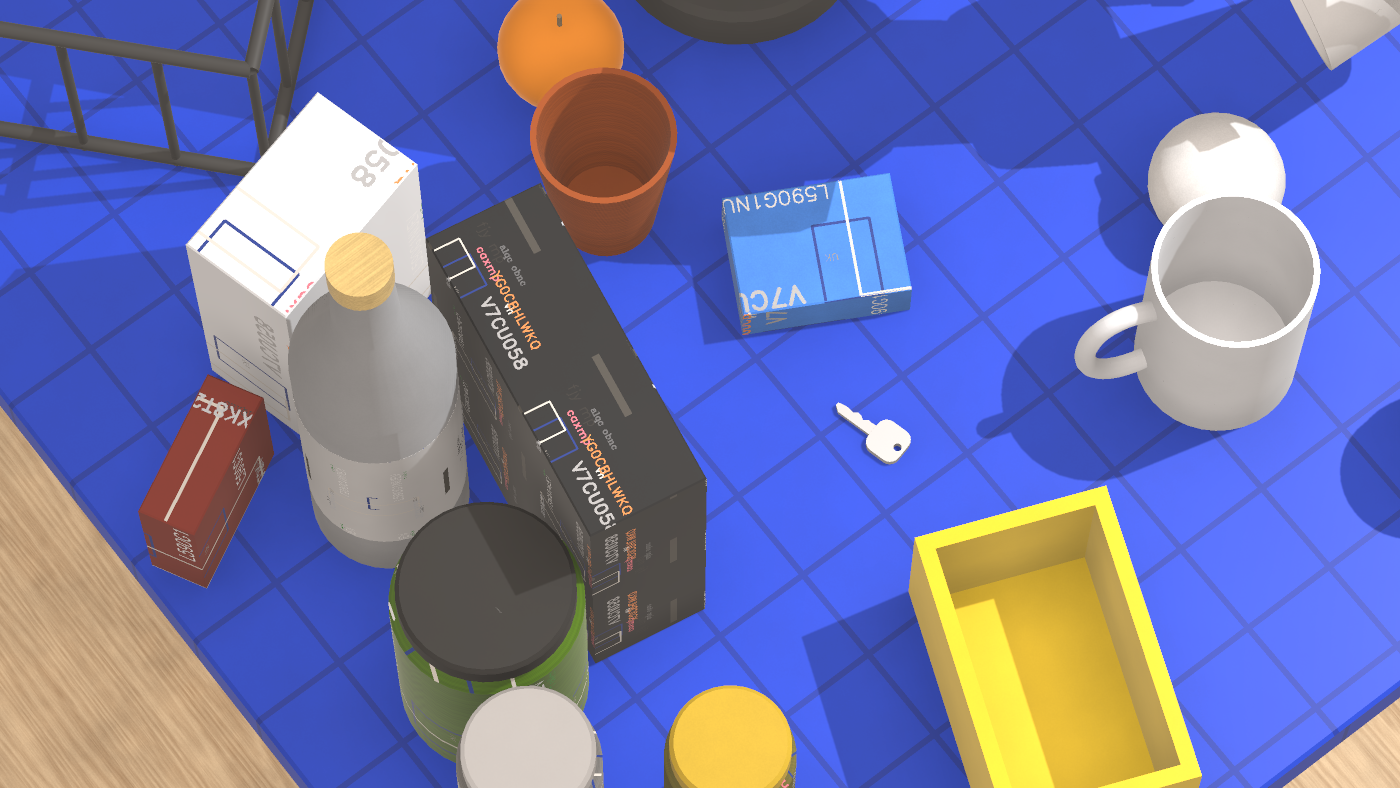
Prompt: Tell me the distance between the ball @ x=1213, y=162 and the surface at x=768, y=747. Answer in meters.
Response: 0.4 meters

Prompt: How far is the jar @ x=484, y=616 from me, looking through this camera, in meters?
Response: 2.7 meters

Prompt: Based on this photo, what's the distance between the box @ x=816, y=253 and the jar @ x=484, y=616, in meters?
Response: 0.3 meters

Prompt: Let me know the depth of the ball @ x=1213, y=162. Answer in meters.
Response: 2.8 meters

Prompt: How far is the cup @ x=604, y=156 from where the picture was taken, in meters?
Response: 2.9 meters

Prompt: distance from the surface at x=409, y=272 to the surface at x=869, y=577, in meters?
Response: 0.3 meters

